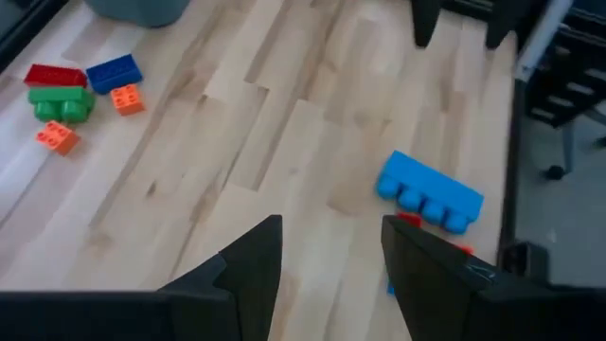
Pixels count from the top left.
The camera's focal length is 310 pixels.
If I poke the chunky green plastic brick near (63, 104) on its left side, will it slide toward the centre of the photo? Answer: yes
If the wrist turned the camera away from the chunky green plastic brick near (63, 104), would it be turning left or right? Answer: right
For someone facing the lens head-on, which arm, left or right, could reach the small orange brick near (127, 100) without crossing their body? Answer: right
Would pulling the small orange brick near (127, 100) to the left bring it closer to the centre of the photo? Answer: no
